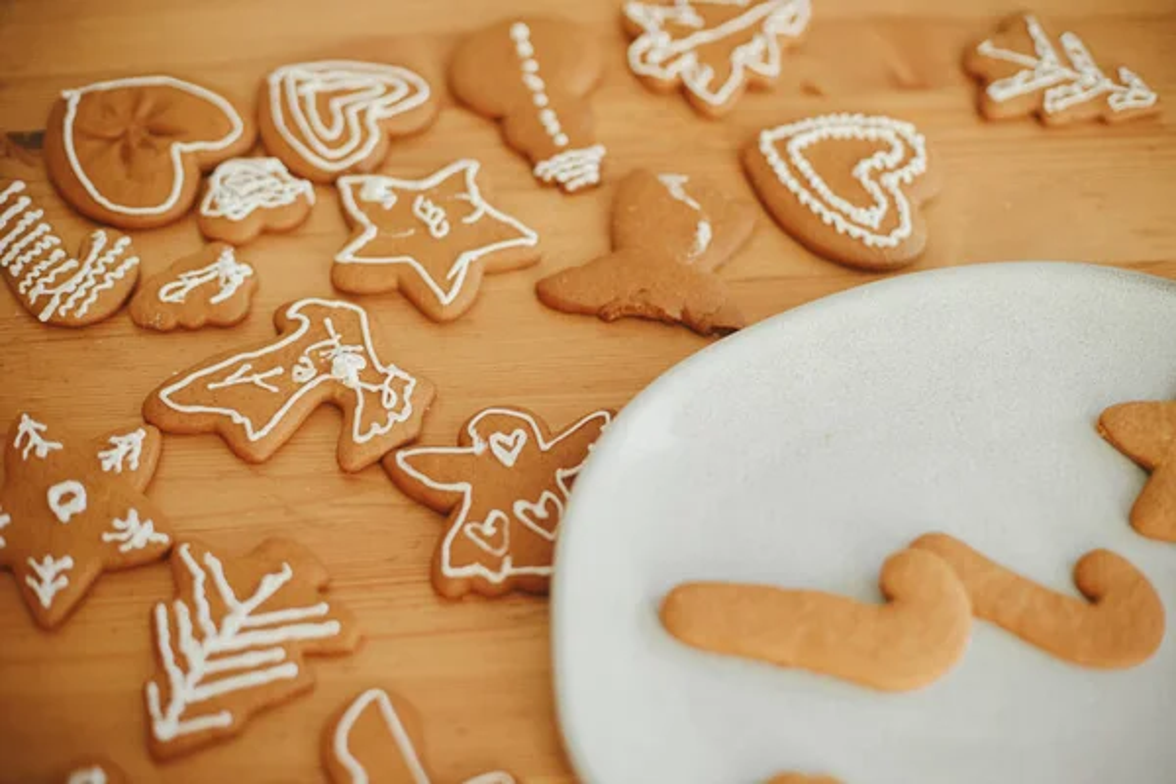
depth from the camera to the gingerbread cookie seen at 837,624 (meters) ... 0.459
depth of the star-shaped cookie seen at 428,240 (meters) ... 0.554
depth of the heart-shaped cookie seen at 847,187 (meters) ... 0.579
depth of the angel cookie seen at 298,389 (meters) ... 0.517
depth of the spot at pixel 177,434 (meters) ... 0.514
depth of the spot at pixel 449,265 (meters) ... 0.547
